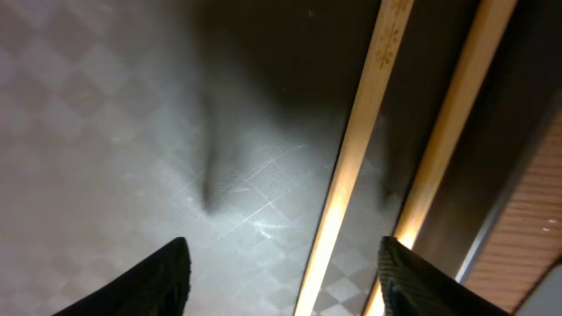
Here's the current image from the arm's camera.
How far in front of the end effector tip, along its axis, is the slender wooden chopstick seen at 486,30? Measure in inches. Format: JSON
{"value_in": 0.6}

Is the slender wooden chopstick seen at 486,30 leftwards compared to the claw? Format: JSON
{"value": false}

